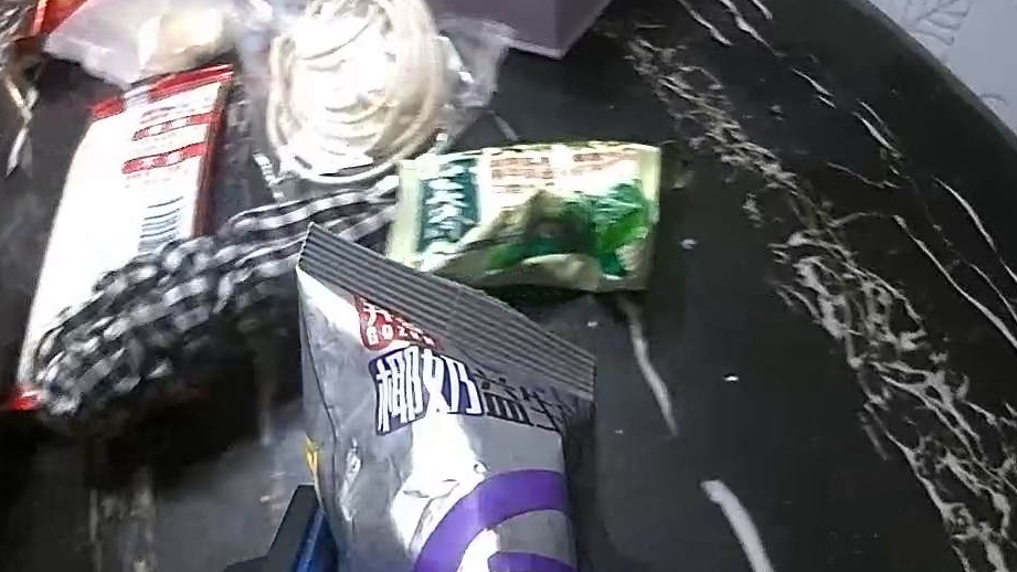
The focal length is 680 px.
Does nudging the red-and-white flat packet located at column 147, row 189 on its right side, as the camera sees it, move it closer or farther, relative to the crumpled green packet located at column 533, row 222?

farther

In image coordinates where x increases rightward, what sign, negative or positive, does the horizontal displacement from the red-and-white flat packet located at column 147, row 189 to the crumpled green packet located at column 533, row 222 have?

positive

